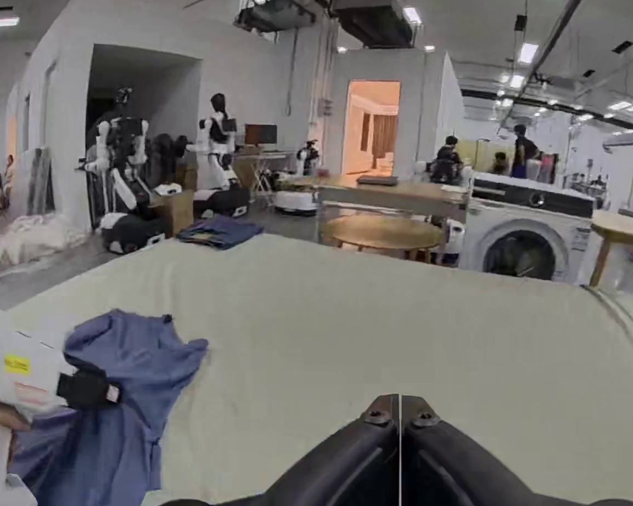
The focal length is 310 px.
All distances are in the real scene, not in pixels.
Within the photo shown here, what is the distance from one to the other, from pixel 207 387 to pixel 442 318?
0.49 m

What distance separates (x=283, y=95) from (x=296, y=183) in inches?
202.51

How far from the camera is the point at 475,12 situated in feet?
19.43

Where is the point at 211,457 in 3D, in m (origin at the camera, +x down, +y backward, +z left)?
(0.249, -0.331, 0.148)

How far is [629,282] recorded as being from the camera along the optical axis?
6.987 feet

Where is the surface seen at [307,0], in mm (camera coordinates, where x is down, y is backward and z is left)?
(-4629, -4633, 500)

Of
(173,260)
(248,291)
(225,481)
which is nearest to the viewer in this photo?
(225,481)

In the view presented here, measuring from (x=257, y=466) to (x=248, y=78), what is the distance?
602.5 cm

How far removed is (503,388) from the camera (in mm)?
409

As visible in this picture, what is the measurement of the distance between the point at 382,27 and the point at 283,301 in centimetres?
567.7

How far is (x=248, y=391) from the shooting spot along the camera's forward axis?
1.467ft

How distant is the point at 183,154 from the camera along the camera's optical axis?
434.1 cm

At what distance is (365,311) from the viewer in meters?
0.68

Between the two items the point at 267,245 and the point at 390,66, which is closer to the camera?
the point at 267,245

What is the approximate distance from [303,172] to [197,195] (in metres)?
1.35

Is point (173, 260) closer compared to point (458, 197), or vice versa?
point (173, 260)

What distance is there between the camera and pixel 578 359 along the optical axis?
1.418 ft

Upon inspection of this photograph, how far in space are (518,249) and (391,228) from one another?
89.4 centimetres

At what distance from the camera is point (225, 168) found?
12.400ft

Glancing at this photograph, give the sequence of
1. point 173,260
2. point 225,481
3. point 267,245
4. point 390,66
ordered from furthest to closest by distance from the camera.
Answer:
point 390,66 > point 267,245 > point 173,260 > point 225,481

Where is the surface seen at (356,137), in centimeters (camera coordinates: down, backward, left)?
(-252.7, -649.9, -78.7)

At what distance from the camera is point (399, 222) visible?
6.928ft
